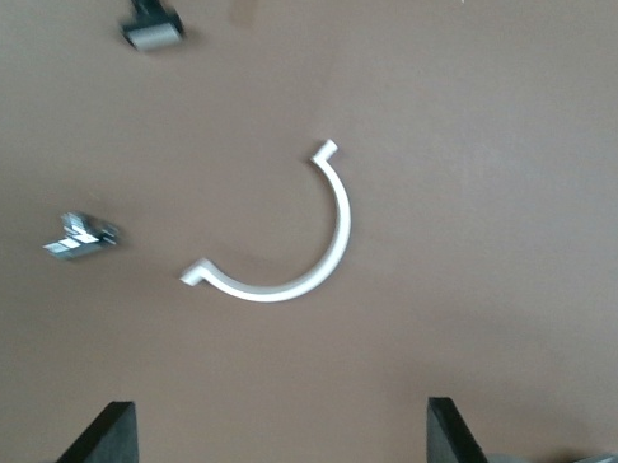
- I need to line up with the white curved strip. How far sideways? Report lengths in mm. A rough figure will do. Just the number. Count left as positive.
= 99
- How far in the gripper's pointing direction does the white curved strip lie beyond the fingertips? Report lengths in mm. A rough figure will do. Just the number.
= 310
